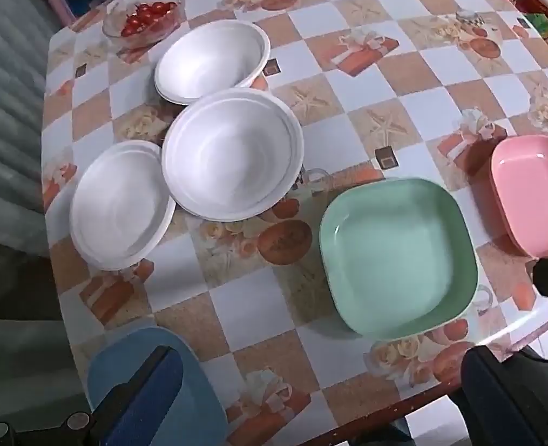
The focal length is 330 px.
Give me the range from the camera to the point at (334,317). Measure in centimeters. 27.4 cm
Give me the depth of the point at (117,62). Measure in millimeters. 394 mm
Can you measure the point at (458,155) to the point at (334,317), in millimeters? 202 mm
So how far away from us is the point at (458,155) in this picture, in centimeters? 29.5 cm
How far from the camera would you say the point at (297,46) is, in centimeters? 35.3 cm
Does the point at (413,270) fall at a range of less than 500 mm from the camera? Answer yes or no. Yes
